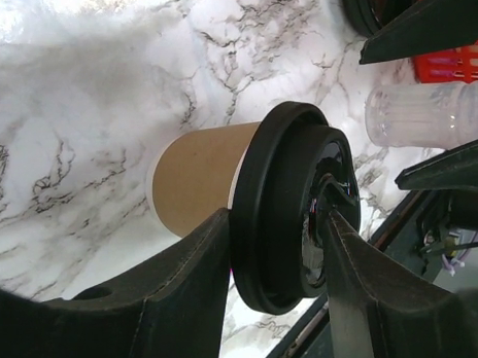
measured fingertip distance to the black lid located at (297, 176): 2 cm
